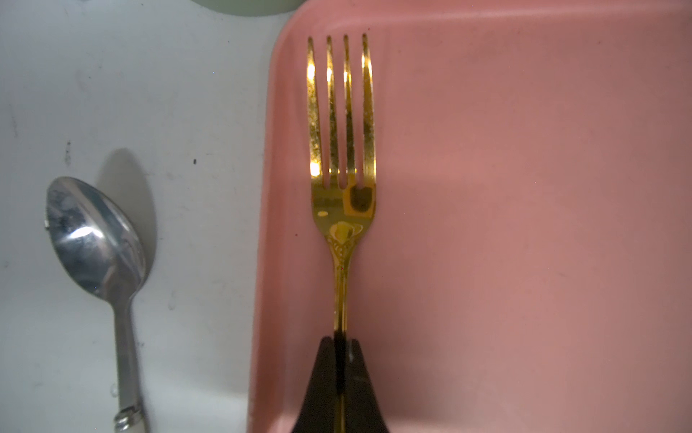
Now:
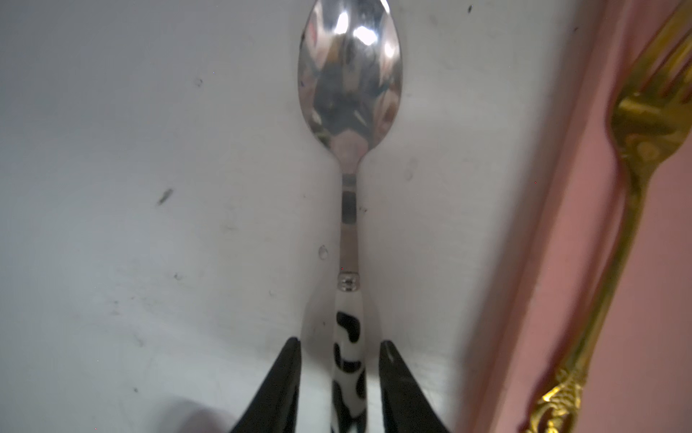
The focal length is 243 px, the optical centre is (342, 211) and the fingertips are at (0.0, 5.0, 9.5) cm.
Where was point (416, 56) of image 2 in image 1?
[162, 207]
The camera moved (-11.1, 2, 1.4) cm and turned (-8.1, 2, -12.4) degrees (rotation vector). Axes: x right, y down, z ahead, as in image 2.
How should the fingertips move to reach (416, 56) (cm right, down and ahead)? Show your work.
Match in image 1: (162, 207)
Lens distortion: small
Corrected for the turn = (162, 207) rotated by (8.1, -2, 12.4) degrees = (153, 130)
Parallax in x = 153 − 416 = -263 px
Pixels from centre = 153 − 342 = -189 px
Depth = (focal length × move right − pixels from centre × move ahead) ÷ parallax = (243 × (-11.1) − (-189) × 1.4) ÷ (-263) = (-2697.3 − (-264.6)) ÷ (-263) = -2432.7 ÷ (-263) = 9.2 cm
Right of the camera ≈ 2.8 cm
Down from the camera ≈ -5.6 cm
From the fingertips = (right, down, depth) − fingertips = (2.8, -5.6, 9.2) − (0.0, 5.0, 9.5) = (2.8, -10.6, -0.3) cm
Between the fingers? no
